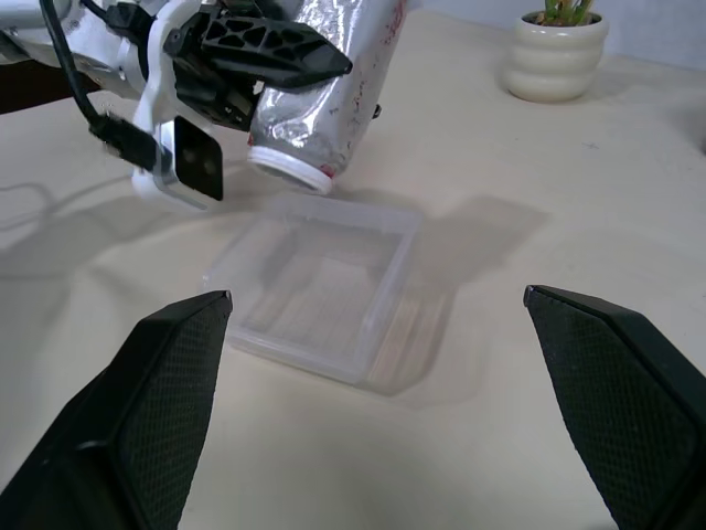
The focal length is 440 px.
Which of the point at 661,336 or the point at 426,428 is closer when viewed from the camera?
the point at 661,336

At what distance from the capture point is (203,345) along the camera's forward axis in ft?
0.277

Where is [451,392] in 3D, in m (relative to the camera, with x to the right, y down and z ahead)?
(0.055, 0.066, 0.226)

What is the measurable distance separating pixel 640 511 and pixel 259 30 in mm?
210

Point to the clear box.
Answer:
[320, 287]

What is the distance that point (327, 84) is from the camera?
0.193 meters

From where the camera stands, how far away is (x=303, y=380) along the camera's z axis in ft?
0.782

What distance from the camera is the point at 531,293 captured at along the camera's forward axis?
3.99 inches

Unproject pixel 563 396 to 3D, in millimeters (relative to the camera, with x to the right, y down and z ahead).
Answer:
(43, 26, 87)

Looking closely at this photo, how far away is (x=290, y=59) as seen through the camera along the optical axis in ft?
0.627

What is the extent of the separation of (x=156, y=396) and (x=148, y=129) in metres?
0.191

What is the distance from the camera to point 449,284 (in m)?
0.286

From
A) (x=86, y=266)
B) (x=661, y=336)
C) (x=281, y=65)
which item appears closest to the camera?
(x=661, y=336)

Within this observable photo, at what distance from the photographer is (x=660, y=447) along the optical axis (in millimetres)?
61

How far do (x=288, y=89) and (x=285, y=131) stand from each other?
0.020 metres

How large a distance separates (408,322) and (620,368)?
19.6 cm

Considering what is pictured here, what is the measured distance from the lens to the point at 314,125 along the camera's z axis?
19.3cm

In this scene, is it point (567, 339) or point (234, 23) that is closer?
point (567, 339)
